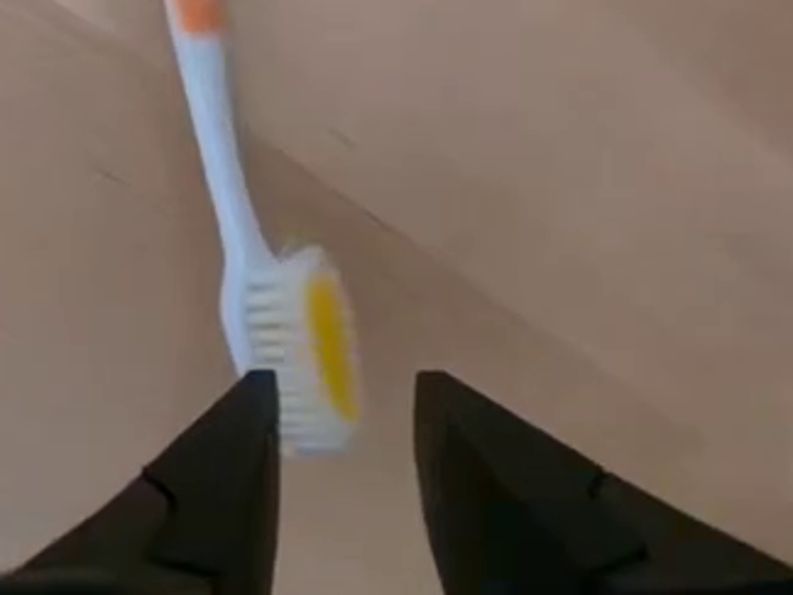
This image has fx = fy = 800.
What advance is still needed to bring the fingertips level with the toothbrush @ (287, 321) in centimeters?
Approximately 1.4 cm
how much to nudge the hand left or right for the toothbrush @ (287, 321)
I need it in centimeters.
0.9 cm to the left
